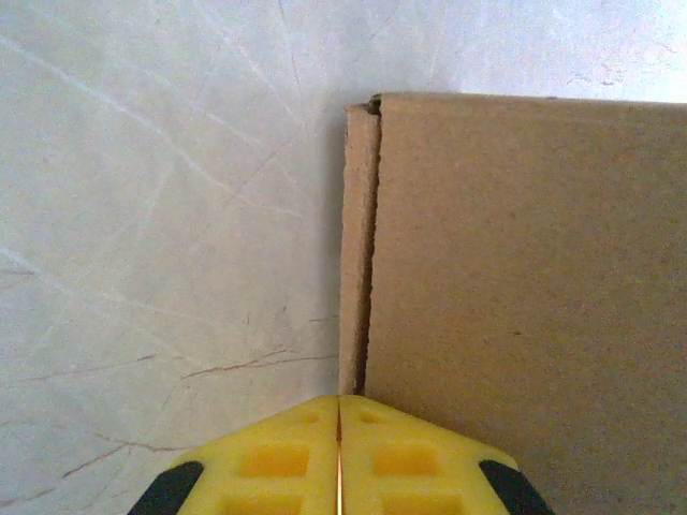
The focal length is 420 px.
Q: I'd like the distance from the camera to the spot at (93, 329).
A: Maybe 6.6 cm.
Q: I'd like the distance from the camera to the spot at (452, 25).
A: Maybe 9.1 cm.
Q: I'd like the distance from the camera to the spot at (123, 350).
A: Maybe 7.0 cm.
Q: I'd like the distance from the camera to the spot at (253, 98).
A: Maybe 6.9 cm.
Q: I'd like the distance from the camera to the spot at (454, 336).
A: Maybe 7.3 cm.
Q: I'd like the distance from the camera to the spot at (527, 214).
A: Maybe 6.1 cm.
